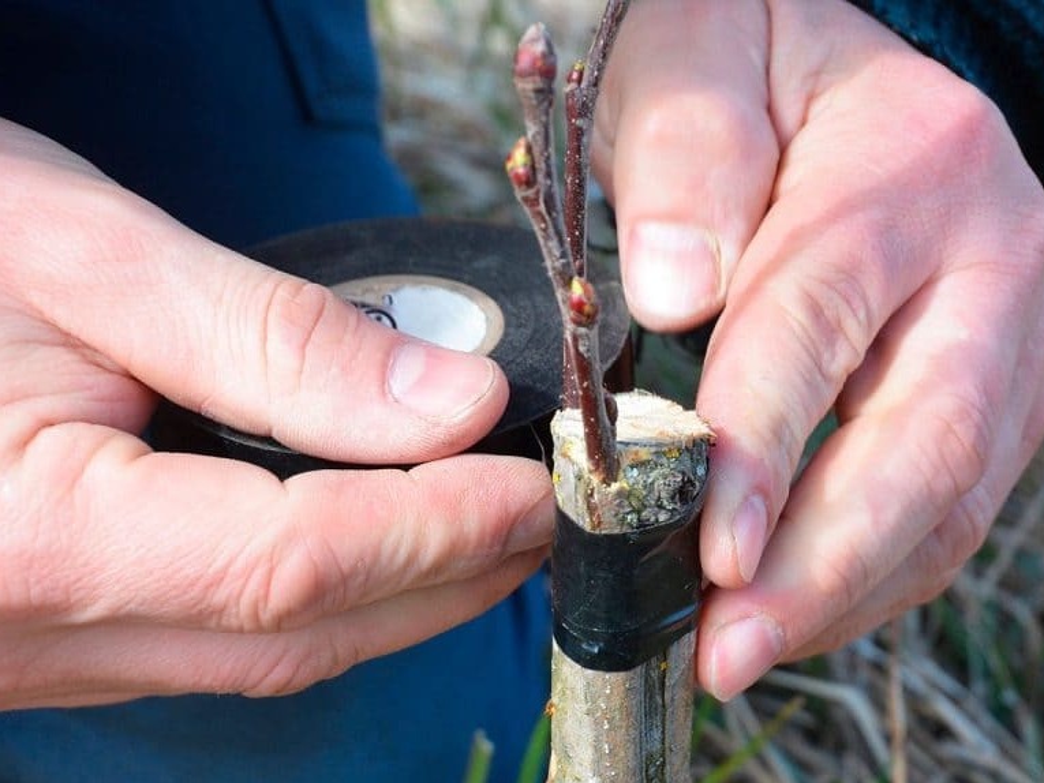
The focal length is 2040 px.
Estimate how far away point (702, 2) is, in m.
0.38
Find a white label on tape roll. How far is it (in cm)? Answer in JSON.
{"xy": [429, 310], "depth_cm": 35.1}
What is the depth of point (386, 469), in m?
0.31
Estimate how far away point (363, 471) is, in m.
0.31
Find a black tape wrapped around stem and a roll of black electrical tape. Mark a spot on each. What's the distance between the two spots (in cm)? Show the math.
Black tape wrapped around stem: at (625, 589), depth ≈ 28.8 cm
Roll of black electrical tape: at (426, 307), depth ≈ 35.2 cm
Gap in the image plane ≈ 5.9 cm
Depth gap = 35.2 - 28.8 = 6.4 cm
Distance = √(gap in the image plane² + depth gap²) = √(5.9² + 6.4²) = 8.7 cm
